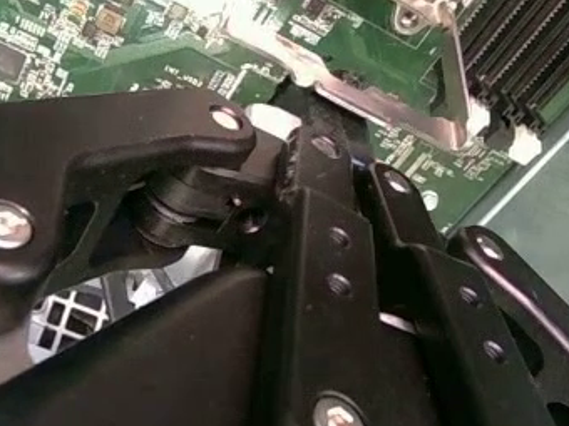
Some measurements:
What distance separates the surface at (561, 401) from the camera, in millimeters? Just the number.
104
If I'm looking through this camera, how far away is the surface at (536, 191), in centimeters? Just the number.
21.7
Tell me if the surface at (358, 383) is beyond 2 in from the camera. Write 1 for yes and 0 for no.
1
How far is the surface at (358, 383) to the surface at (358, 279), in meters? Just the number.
0.019
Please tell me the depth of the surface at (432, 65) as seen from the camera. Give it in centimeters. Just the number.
20.2
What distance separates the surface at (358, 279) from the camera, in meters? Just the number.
0.088
